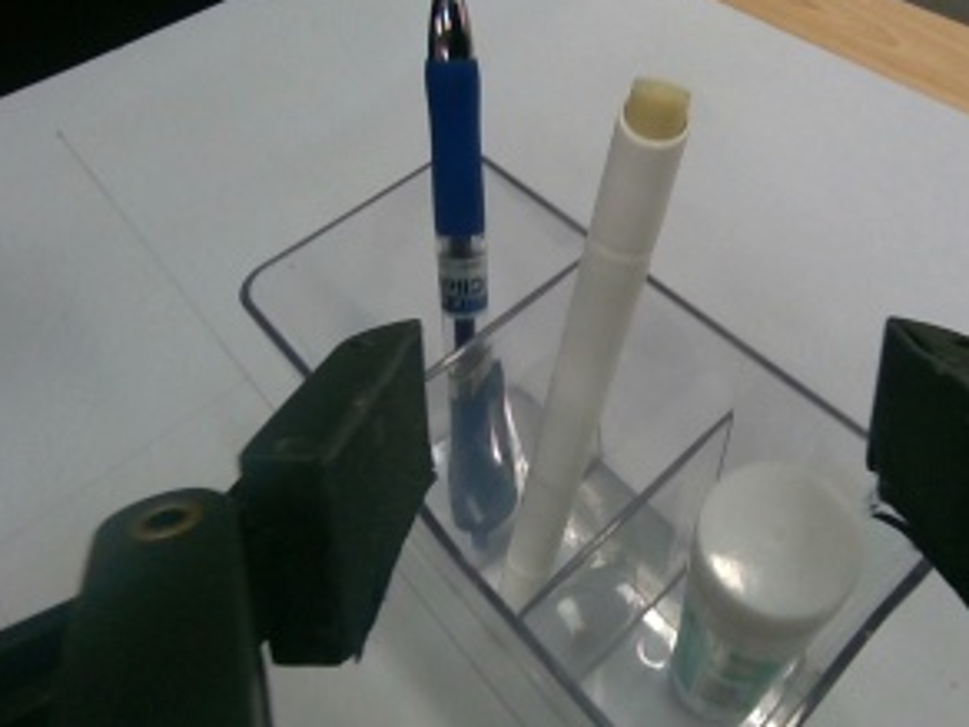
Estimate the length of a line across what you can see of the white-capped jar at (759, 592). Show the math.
True size ~ 2.3 cm
Opposite edges: (688, 578), (841, 609)
Size in the image = sqrt((841 - 688)**2 + (609 - 578)**2) = 156 px
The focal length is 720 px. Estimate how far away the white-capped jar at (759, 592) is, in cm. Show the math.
Depth = focal length * true size / size in the image = 720 * 2.3 / 156 = 10.6 cm
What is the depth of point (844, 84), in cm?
33.6
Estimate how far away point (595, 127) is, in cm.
32.7
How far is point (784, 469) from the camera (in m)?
0.118
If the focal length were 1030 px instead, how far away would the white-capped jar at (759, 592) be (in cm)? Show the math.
Depth = focal length * true size / size in the image = 1030 * 2.3 / 156 = 15.2 cm
